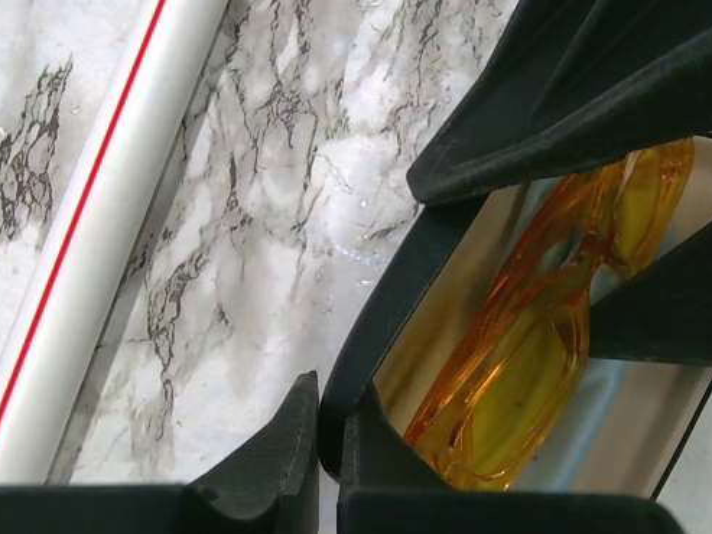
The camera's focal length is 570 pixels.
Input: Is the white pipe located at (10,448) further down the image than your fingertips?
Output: Yes
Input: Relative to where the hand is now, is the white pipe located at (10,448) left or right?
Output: Left
